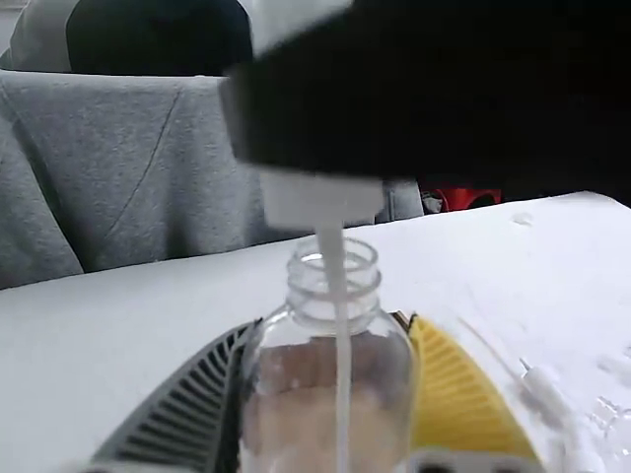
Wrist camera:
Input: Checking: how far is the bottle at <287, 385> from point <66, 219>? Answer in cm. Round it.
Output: Looks like 44 centimetres.
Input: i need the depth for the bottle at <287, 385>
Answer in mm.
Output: 100 millimetres, roughly.
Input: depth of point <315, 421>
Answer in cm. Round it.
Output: Roughly 10 centimetres.
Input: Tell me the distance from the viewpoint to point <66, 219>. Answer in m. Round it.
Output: About 0.46 metres from the camera.
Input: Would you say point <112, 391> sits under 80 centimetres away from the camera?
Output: yes
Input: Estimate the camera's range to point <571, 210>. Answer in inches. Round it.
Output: It's roughly 25 inches from the lens.
